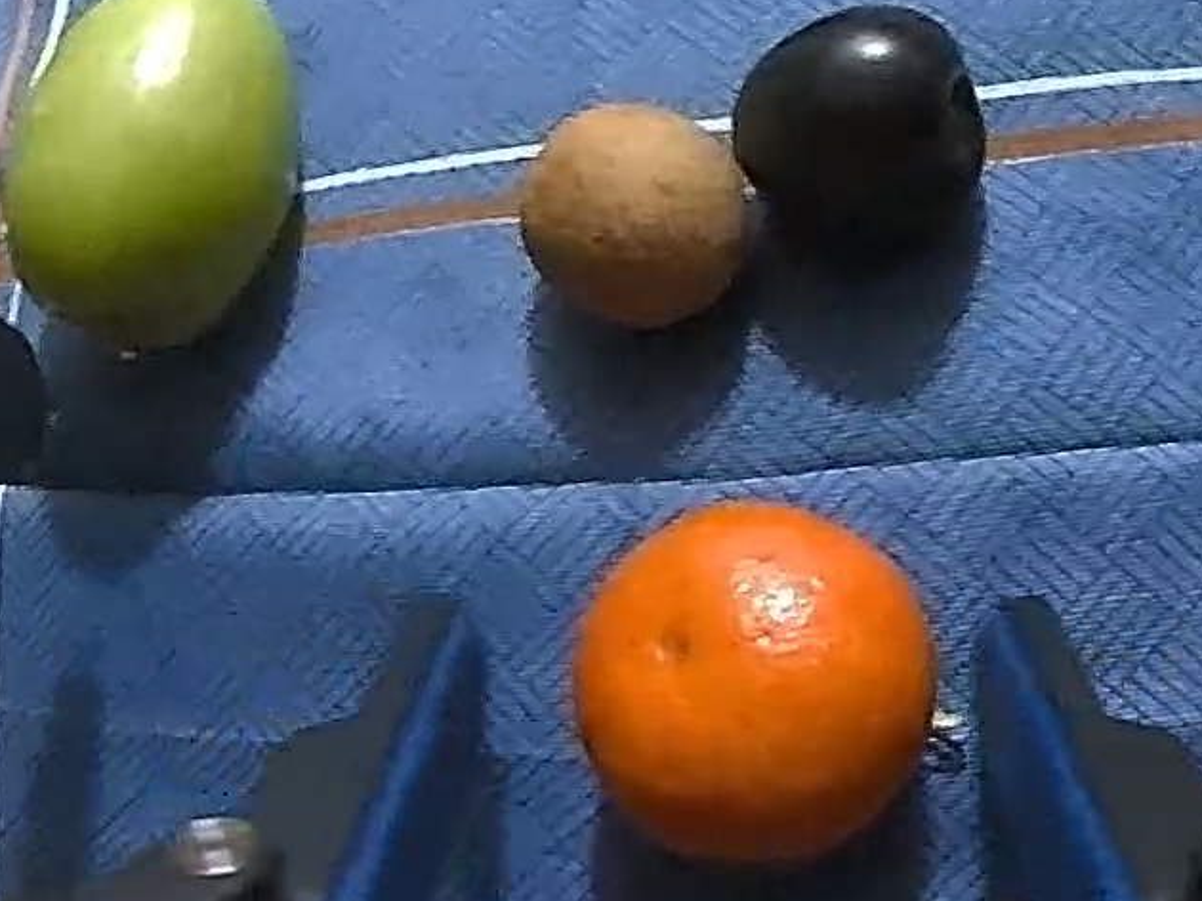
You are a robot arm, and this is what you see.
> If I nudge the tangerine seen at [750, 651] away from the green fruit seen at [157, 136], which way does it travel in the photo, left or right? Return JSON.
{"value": "right"}
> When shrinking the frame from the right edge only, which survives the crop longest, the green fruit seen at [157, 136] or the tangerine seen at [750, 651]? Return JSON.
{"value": "the green fruit"}
